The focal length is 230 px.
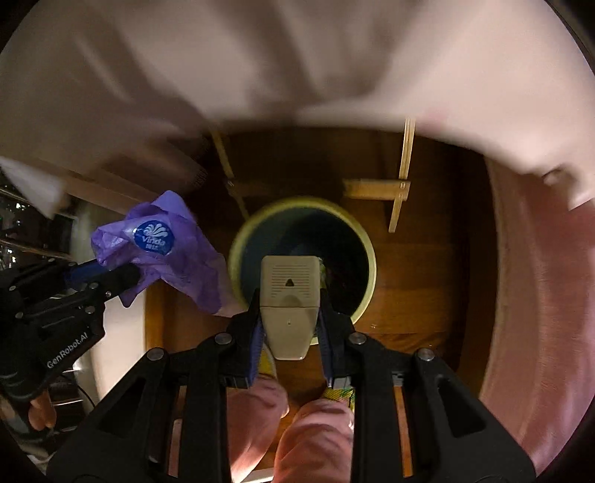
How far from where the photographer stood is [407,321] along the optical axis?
49.9 centimetres

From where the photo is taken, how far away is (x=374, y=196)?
17.68 inches

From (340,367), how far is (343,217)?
0.298 metres

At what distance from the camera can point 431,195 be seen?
543 mm

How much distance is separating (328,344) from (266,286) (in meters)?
0.034

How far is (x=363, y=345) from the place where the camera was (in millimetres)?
72

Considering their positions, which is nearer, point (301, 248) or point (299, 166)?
point (301, 248)

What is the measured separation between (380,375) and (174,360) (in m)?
0.069

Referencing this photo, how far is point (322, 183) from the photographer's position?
1.502 feet

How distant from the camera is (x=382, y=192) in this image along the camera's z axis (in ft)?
1.431

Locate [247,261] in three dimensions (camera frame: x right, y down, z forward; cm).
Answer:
(-7.8, 5.0, 40.7)

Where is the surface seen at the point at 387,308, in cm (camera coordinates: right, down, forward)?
(24.3, 18.7, 51.8)

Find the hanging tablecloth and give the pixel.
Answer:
[298,67]

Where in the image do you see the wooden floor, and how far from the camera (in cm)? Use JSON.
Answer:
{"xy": [420, 289], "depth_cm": 50.6}

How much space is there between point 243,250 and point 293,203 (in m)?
0.116

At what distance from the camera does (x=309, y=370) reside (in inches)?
20.69

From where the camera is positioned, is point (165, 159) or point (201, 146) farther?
point (201, 146)

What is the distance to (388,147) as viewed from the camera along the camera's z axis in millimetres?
610
